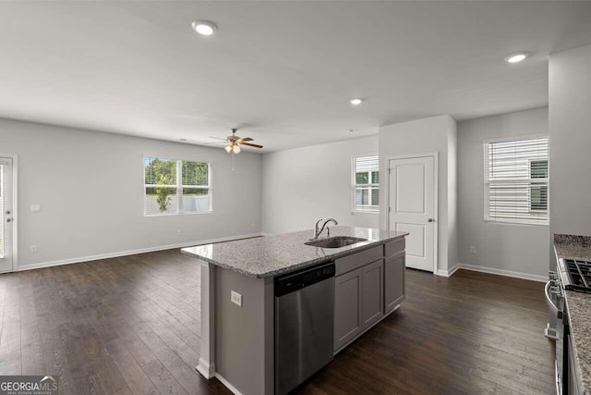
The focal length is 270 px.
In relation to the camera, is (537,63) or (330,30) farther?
(537,63)

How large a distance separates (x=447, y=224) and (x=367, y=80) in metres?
2.81

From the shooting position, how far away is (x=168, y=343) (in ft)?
8.31

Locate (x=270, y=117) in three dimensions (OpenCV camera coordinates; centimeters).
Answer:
(-44, -138, 473)

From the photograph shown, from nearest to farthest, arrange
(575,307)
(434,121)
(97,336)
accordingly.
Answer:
(575,307) < (97,336) < (434,121)

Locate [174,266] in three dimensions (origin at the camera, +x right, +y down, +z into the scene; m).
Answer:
(-2.26, 1.30, 5.10)

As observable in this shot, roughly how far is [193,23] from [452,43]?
7.13 feet

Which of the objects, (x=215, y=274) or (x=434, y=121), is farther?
(x=434, y=121)

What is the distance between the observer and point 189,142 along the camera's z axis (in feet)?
22.6

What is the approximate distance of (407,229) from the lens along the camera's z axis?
4.95m

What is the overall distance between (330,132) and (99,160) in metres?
4.88

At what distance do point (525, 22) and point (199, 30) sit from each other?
2539 millimetres

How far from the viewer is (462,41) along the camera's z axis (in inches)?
92.1

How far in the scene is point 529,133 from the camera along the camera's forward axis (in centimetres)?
425

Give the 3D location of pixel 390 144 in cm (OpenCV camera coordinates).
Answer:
(179, -99, 514)

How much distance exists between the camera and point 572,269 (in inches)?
63.7

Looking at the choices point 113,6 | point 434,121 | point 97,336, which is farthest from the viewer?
point 434,121

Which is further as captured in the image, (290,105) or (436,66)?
(290,105)

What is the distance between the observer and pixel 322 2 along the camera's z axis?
186cm

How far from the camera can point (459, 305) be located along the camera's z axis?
335cm

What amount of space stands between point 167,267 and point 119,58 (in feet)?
11.9

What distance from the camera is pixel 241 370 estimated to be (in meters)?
1.87

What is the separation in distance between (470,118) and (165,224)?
6843 millimetres
